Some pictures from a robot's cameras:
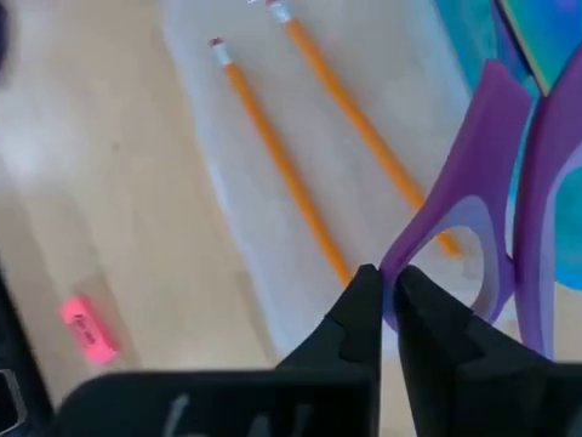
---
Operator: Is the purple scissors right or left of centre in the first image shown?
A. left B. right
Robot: B
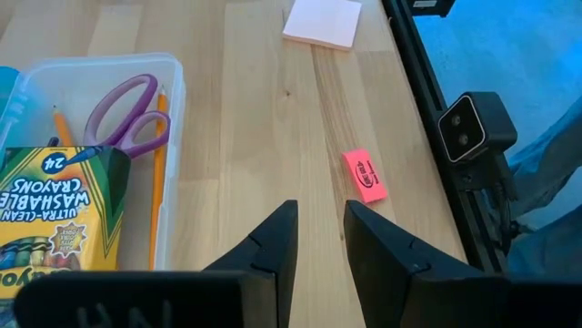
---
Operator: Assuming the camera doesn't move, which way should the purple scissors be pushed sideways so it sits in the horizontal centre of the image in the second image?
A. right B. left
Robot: A
